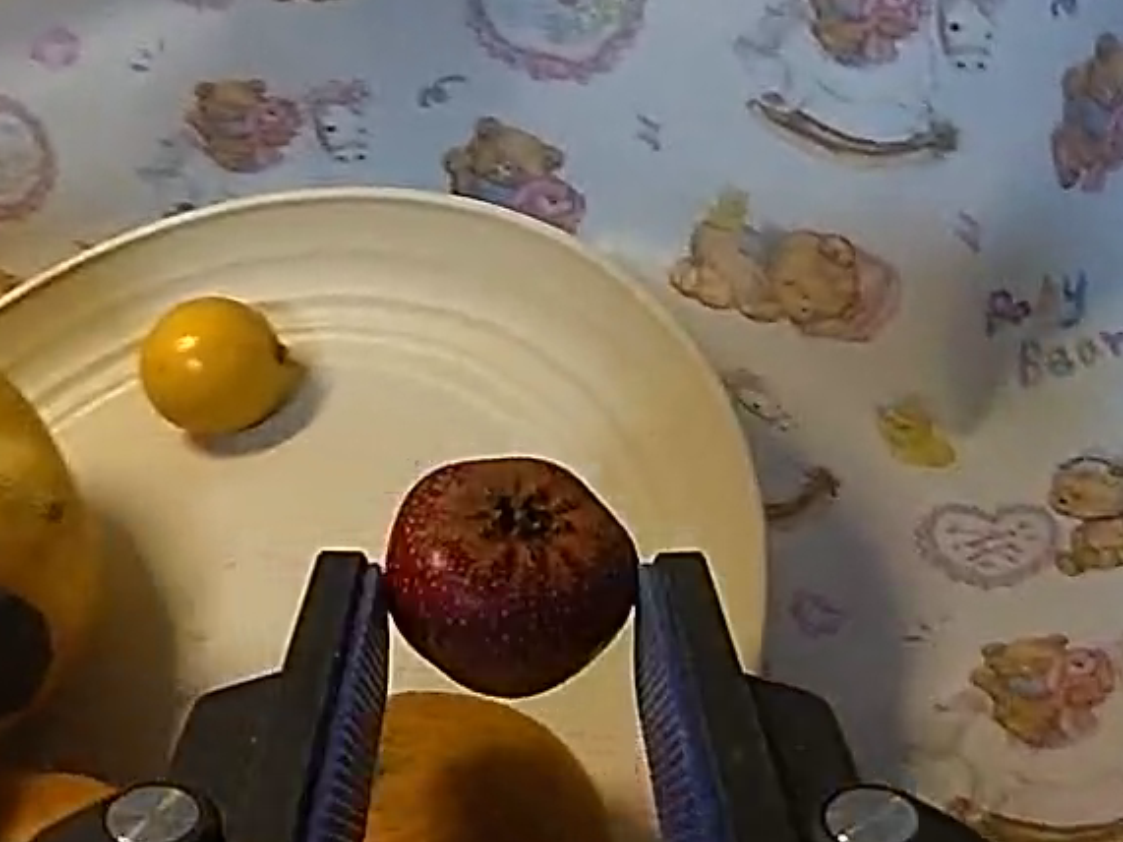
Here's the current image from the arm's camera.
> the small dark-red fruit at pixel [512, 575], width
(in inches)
Around 1.0 in.
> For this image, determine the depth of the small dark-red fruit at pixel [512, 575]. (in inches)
Around 4.7 in.
